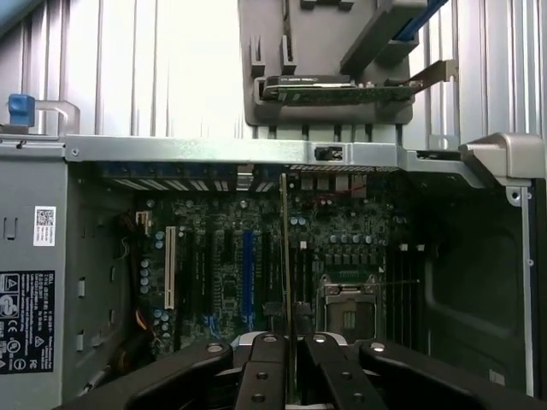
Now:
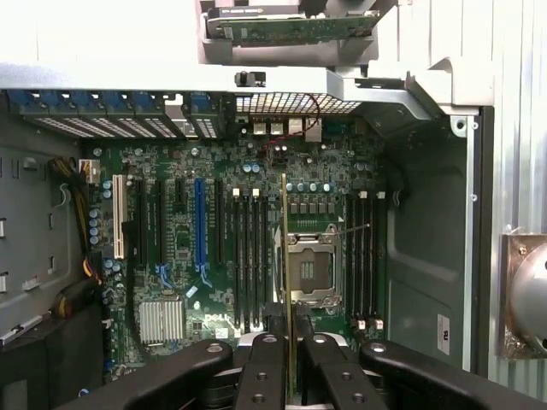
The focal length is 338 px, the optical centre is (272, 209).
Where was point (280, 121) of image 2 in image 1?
[326, 177]
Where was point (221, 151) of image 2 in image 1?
[268, 204]
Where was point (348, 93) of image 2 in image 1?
[410, 164]
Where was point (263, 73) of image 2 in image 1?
[340, 148]
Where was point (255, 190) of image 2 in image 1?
[303, 242]
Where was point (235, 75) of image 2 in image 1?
[315, 150]
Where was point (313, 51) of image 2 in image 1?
[352, 111]
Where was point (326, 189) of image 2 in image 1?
[368, 241]
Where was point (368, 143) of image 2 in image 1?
[405, 197]
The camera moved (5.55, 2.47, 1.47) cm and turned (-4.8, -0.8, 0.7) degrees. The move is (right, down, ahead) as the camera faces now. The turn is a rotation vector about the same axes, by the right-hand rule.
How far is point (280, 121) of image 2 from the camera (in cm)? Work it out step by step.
Match in image 1: (326, 177)
Lens distortion: small
Corrected for the turn = (326, 177) rotated by (4.8, 0.8, -0.7) degrees = (331, 147)
Disparity in x = 331 - 280 = 51 px
Pixels from centre = 331 - 272 = 59 px
Depth = (focal length * move right - pixels from centre * move ahead) / disparity = (338 * 5.55 - 59 * 1.47) / 51 = (1875.9 - 86.73) / 51 = 1789.17 / 51 = 35.1 cm
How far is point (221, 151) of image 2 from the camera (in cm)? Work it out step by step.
Match in image 1: (268, 204)
Lens distortion: small
Corrected for the turn = (268, 204) rotated by (4.8, 0.8, -0.7) degrees = (272, 176)
Disparity in x = 272 - 221 = 51 px
Pixels from centre = 272 - 272 = 0 px
Depth = (focal length * move right - pixels from centre * move ahead) / disparity = (338 * 5.55 - 0 * 1.47) / 51 = (1875.9 - 0) / 51 = 1875.9 / 51 = 36.8 cm
